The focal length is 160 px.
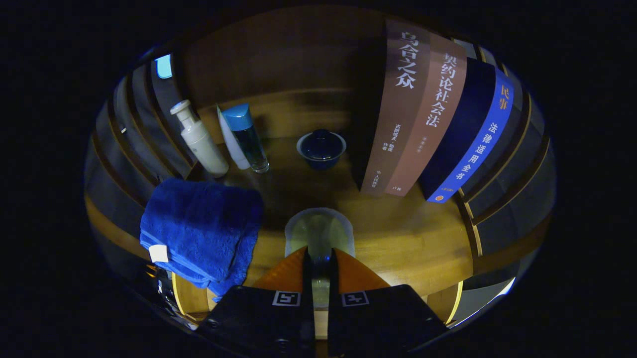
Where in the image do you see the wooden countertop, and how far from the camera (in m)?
(408, 238), 0.192 m

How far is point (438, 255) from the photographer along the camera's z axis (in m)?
0.168

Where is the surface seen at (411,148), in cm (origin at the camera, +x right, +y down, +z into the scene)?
(9.6, -4.6, 15.5)

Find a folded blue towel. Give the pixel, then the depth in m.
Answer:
(198, 228), 0.144 m

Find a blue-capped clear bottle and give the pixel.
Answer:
[249,139]

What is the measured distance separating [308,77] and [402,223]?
1.000ft

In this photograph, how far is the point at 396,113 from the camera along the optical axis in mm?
122

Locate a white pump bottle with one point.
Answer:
(201, 141)

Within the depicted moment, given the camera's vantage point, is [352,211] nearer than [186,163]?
Yes

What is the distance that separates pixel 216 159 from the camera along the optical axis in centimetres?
24.7

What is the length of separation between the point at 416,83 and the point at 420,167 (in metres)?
0.121

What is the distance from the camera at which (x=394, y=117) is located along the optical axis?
0.126 m

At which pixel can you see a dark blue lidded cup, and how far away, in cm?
[321, 148], 23.1 cm

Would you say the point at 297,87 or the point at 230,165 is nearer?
the point at 297,87

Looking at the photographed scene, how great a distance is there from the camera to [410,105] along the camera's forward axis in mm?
111

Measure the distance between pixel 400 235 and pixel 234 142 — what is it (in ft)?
0.969

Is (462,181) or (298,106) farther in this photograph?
(298,106)

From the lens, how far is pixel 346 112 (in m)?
0.275

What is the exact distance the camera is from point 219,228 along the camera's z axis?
0.486 ft

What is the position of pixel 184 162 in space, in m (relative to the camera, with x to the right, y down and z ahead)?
(-0.288, -0.054, 0.245)

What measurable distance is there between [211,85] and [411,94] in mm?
339

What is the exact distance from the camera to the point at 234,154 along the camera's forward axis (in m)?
0.252
